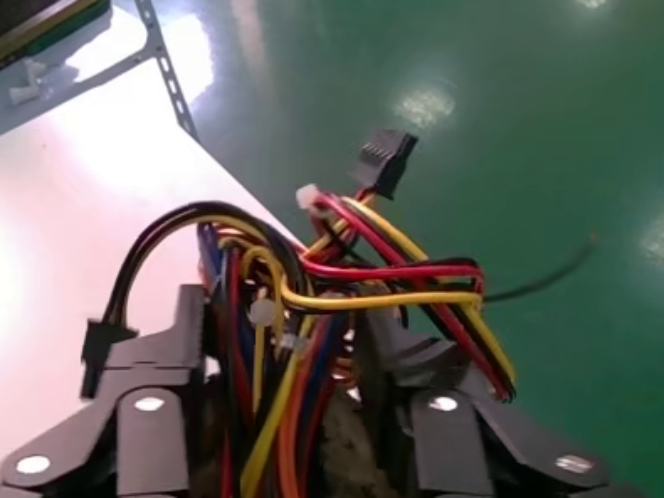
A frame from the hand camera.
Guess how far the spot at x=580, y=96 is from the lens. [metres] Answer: 1.785
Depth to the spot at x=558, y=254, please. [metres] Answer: 1.449
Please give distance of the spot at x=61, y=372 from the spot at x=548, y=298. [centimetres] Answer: 102.6
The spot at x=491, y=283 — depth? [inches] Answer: 55.8
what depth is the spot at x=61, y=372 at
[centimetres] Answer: 53.6
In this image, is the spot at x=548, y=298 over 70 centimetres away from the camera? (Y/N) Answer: Y
